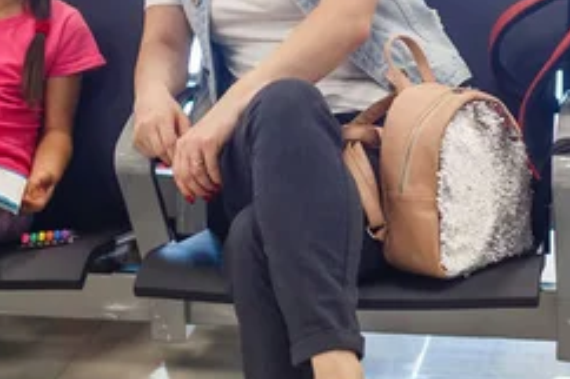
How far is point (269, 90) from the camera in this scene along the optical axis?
2269 mm

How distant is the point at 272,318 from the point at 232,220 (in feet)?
0.99

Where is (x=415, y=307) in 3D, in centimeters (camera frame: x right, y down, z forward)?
(16, 14, 230)

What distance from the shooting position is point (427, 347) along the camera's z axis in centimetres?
326

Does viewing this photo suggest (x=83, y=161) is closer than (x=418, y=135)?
No

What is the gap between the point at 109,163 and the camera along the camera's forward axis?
9.41 feet

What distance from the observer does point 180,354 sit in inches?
125

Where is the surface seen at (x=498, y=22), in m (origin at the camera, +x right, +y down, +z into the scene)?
(0.30, -0.24, 2.64)

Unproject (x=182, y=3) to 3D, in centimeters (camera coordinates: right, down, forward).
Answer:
(-15, -27, 269)

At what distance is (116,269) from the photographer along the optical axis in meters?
2.58

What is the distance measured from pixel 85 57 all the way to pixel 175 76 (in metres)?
0.20

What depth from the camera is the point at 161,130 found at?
8.18ft

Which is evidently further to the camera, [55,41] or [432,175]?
[55,41]

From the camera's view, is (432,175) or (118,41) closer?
(432,175)

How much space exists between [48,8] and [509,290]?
902mm

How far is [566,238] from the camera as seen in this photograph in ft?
7.73

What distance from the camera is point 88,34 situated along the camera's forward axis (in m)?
2.86

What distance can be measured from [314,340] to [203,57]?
670 mm

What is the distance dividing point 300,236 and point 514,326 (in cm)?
37

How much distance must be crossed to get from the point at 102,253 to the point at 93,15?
0.50 m

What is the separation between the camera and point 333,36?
96.5 inches
